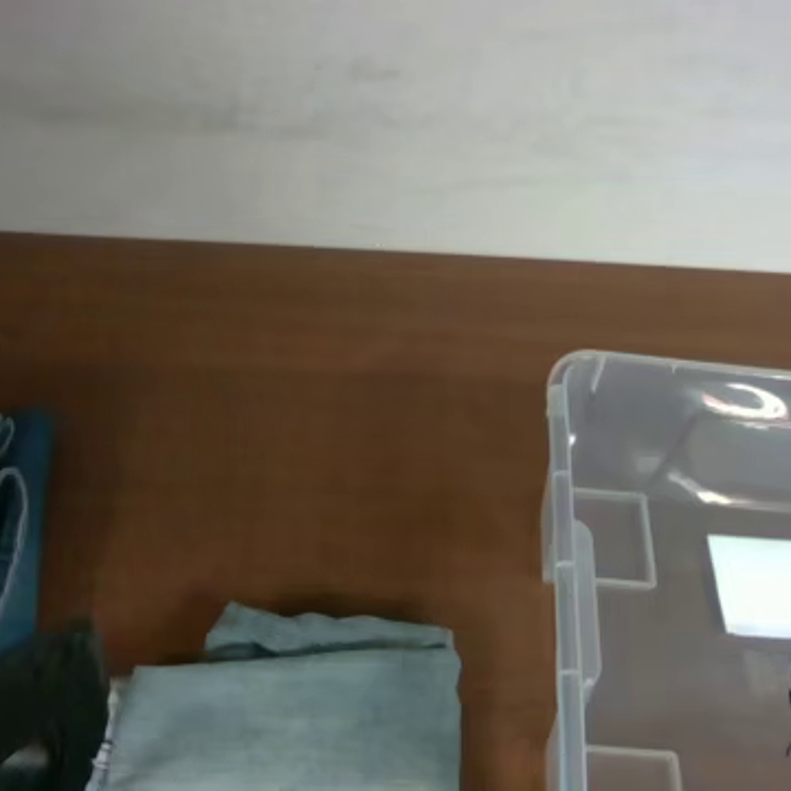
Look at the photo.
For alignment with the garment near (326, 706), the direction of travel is left.
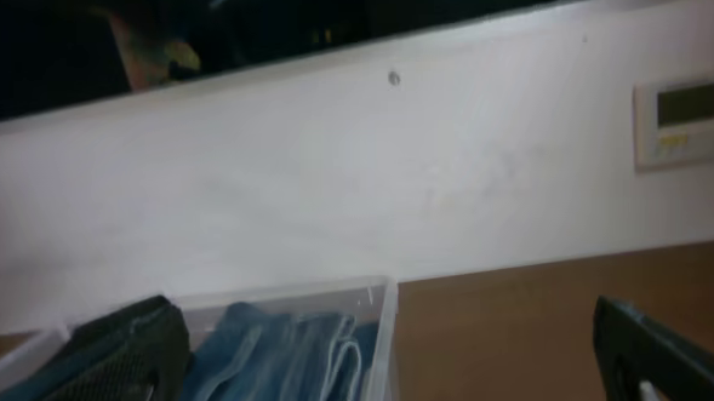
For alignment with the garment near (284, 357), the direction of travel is left.
